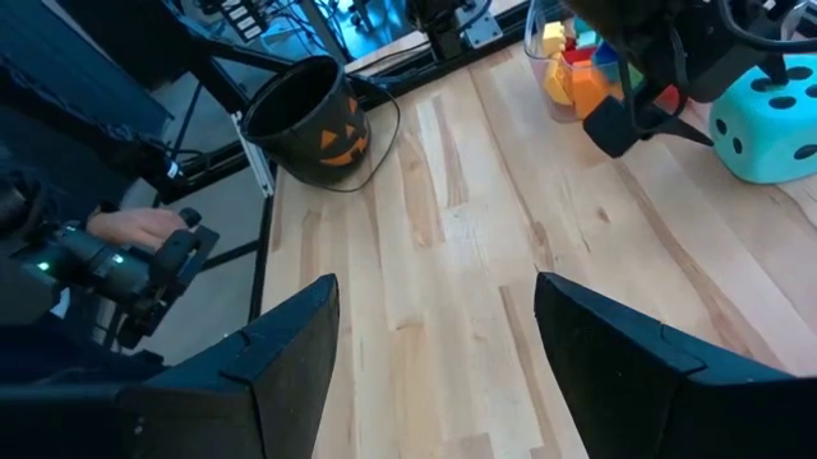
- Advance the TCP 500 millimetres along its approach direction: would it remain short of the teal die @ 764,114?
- No.
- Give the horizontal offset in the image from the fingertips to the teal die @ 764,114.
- It comes to 28.7 centimetres right.
